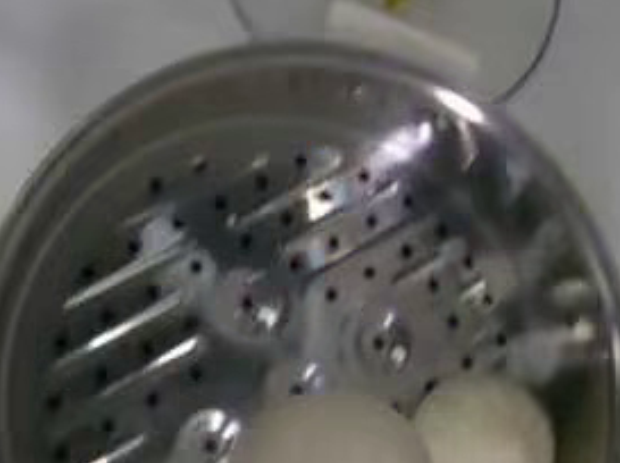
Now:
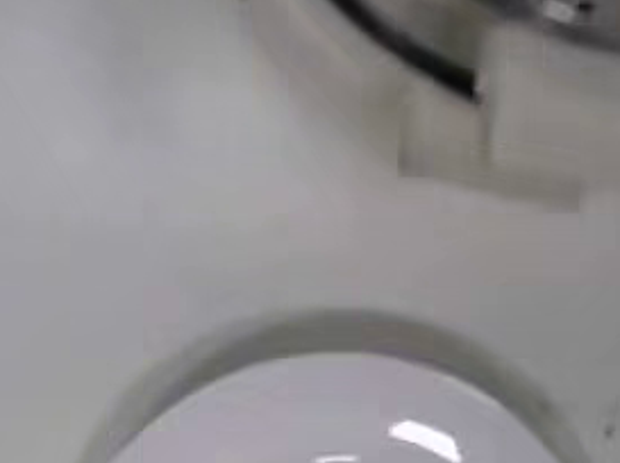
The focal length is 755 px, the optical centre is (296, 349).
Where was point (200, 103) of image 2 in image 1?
out of view
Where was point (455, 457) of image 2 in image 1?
out of view
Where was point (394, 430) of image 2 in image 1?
out of view
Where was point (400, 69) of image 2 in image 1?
out of view
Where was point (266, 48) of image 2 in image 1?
out of view
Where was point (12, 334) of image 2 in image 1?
out of view
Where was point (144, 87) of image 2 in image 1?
out of view
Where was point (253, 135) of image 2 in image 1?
out of view
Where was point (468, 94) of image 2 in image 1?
out of view
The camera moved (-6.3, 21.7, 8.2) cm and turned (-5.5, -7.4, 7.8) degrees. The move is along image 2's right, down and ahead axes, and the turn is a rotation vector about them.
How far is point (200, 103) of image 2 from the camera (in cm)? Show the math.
In image 1: out of view, so can't triangulate
Estimated depth ≈ 42.4 cm
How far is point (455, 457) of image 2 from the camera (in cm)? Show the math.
In image 1: out of view, so can't triangulate
Estimated depth ≈ 42.3 cm
